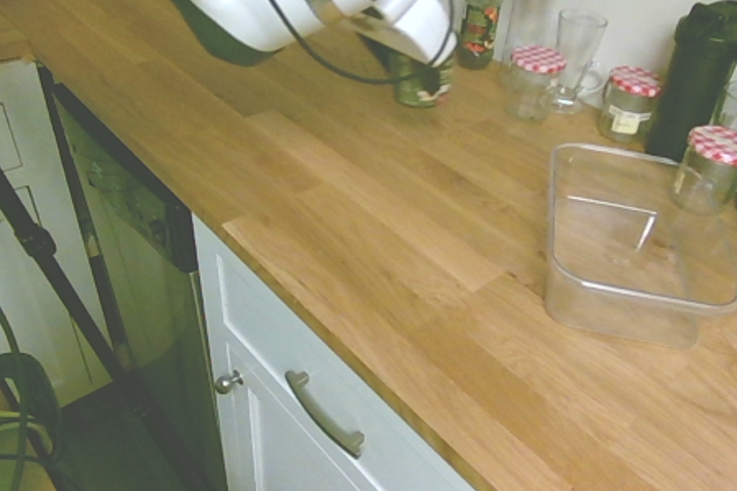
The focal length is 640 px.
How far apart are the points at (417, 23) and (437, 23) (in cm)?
2.5
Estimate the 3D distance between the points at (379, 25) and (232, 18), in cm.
20.3
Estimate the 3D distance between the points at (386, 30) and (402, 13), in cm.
5.9
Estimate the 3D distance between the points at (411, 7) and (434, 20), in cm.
2.8
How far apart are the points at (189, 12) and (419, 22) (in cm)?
22.3
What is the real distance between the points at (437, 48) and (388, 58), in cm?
16.0
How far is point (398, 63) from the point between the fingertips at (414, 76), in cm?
3.1
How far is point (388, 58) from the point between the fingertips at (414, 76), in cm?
4.0
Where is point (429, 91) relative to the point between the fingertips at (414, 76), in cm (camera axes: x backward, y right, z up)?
2.9, 1.8, -2.5
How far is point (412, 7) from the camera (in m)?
0.63
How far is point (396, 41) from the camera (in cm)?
69.2
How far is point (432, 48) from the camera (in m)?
0.66
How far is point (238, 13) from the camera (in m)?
0.52
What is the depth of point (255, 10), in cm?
52.2
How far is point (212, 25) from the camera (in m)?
0.53
